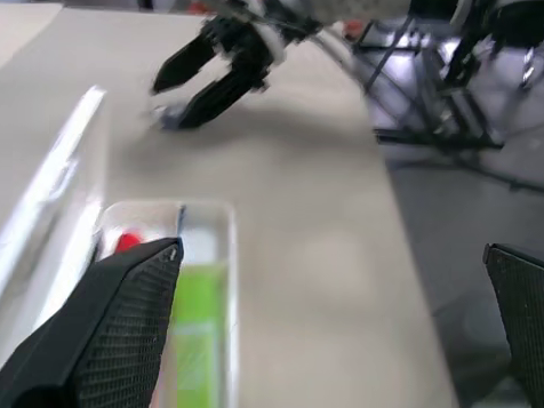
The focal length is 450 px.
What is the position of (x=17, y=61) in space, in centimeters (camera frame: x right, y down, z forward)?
(-27.0, -15.2, 50.4)

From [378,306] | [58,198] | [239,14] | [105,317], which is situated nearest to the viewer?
[105,317]

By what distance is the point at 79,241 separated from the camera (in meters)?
0.266

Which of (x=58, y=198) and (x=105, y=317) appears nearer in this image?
(x=105, y=317)

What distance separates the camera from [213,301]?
0.814 ft

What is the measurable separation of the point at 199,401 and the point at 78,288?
0.152 meters

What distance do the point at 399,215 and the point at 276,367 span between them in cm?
15.2

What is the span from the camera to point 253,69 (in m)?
0.378

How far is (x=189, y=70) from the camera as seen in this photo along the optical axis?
40.4 cm

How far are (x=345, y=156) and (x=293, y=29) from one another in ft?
0.368

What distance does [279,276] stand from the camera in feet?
0.901

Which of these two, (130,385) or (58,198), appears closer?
(130,385)

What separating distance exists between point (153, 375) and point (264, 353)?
0.155 metres

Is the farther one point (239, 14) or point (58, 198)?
point (239, 14)

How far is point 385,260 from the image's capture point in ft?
0.939

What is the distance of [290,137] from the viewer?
0.399 m

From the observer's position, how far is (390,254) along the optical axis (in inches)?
11.46

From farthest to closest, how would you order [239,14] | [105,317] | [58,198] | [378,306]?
[239,14] → [378,306] → [58,198] → [105,317]

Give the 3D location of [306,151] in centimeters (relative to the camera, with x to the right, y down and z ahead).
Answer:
(3.0, -4.4, 38.2)

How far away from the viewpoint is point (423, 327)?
0.798ft

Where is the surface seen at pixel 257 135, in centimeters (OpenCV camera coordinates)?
(-1.2, -6.0, 39.9)

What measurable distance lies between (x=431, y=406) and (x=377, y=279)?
84mm

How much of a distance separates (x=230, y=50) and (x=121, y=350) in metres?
0.333
